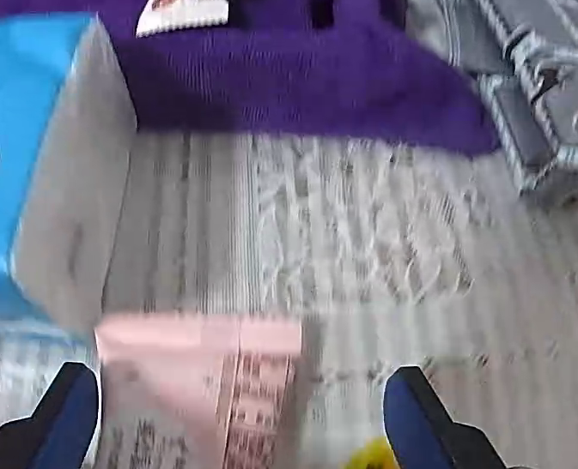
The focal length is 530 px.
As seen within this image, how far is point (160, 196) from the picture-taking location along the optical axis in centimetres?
17.0

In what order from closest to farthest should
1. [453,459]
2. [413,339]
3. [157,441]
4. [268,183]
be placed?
[453,459]
[157,441]
[413,339]
[268,183]

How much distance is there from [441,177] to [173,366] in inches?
4.28

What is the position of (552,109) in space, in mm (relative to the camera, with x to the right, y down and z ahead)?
(80, -37, 143)

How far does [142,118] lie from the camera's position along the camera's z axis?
0.18 m

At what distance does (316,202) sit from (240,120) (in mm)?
40

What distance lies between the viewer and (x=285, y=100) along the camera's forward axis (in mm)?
172

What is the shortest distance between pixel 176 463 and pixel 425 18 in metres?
0.21

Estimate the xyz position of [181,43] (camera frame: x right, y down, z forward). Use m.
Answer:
(-0.033, -0.061, 0.159)

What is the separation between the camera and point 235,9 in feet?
0.68

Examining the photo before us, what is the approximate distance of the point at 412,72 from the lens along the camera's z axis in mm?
166

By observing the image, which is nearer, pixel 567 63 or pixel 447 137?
pixel 567 63

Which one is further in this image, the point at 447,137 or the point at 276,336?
the point at 447,137

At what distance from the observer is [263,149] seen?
180mm

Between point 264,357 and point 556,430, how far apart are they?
87mm

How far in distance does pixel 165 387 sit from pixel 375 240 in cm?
7.8

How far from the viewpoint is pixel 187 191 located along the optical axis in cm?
17.1

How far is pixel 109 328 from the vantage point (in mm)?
124

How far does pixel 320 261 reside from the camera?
0.16m

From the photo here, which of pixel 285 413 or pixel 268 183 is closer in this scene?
pixel 285 413

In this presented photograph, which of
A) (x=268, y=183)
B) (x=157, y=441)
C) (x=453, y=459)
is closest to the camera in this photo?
(x=453, y=459)

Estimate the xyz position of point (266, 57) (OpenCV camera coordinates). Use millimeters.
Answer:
(-6, -55, 160)

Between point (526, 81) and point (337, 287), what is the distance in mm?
90
